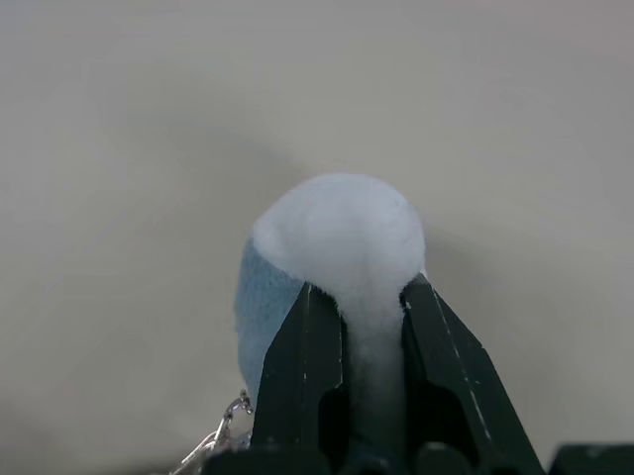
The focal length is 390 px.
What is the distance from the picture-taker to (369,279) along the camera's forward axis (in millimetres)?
73

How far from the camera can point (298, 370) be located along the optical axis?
0.062 metres

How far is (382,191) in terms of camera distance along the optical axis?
84mm

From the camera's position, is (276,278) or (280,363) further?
(276,278)

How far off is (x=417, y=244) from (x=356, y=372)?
29 millimetres

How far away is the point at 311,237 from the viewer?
0.079 metres

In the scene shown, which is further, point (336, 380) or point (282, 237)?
point (282, 237)

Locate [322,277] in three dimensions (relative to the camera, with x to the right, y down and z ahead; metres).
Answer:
(0.002, 0.008, 0.075)

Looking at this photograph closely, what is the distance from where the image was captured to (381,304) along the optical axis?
72mm

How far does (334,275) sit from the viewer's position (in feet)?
0.243

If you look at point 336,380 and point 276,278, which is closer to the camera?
point 336,380

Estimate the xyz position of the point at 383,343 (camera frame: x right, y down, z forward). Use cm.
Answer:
(1.3, 1.9, 7.0)

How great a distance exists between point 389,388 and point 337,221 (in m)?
0.033

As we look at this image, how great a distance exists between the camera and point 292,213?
0.296 feet

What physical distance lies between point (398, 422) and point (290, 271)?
0.117 ft

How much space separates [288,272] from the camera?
85 mm

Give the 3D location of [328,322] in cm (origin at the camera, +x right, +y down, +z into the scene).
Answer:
(0.3, 1.5, 6.8)

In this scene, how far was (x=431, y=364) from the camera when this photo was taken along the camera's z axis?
0.062 m

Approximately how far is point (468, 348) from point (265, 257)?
5.0cm
